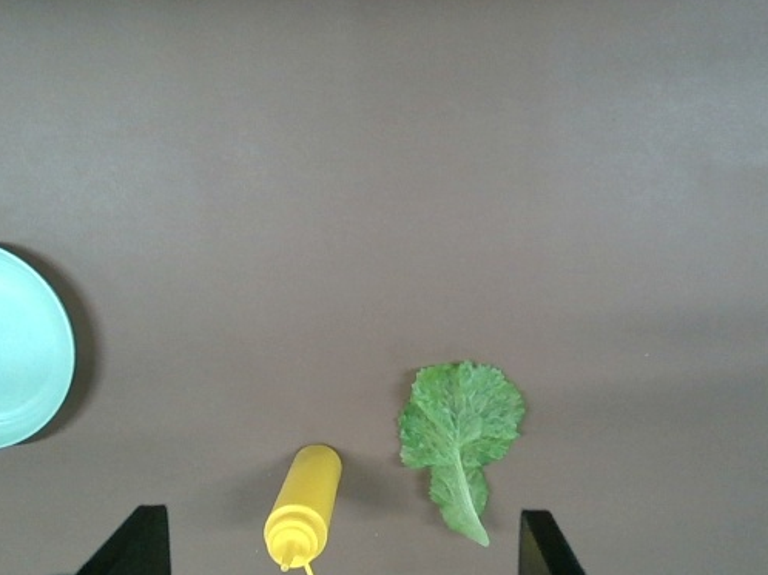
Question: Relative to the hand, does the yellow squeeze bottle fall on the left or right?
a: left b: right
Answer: a

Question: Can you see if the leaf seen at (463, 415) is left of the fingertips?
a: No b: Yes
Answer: a

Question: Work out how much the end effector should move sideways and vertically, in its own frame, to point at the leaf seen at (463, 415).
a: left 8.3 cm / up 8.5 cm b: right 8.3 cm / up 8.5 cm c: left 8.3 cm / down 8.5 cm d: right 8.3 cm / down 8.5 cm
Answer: d

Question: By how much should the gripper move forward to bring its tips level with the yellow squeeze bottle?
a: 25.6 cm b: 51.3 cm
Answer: a

